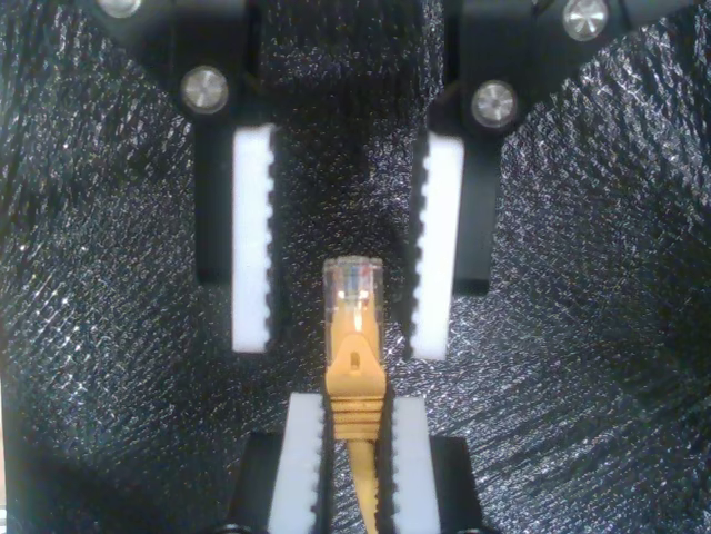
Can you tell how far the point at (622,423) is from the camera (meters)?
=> Around 0.434 m
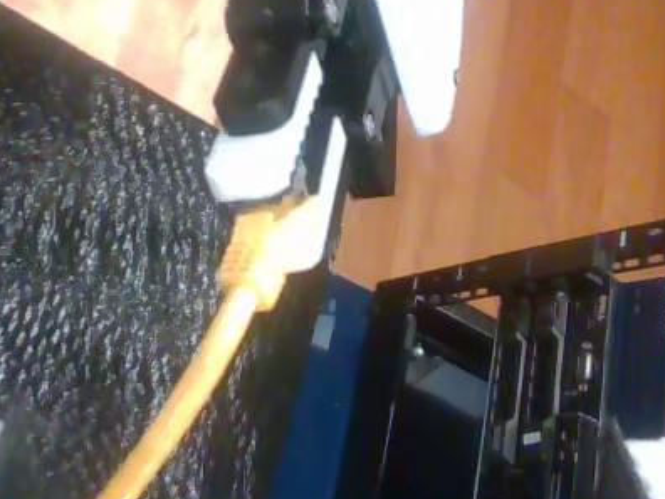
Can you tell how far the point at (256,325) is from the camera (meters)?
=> Around 0.650 m
